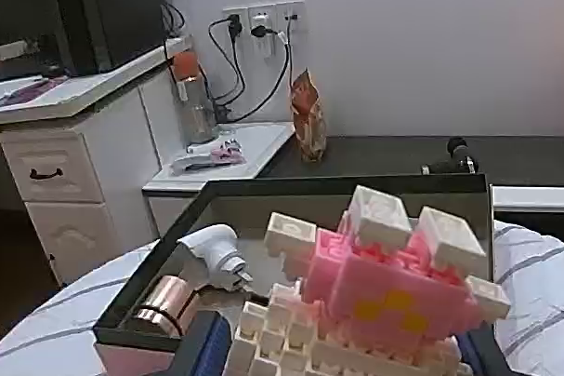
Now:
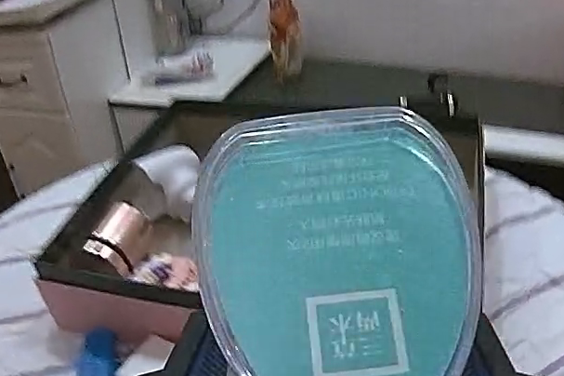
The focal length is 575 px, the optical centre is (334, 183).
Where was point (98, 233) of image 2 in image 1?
[148, 302]
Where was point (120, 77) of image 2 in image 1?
[152, 167]
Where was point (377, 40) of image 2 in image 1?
[396, 113]
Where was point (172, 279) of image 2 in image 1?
hidden
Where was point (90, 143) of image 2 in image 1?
[127, 230]
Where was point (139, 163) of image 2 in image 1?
[182, 240]
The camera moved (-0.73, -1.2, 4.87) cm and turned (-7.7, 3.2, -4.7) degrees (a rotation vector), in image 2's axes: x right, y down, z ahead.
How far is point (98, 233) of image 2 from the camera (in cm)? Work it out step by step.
Match in image 1: (148, 302)
Lens distortion: too large to triangulate
Estimated depth ≈ 37.2 cm
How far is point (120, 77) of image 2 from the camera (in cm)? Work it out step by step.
Match in image 1: (152, 167)
Lens distortion: too large to triangulate
Estimated depth ≈ 136.3 cm
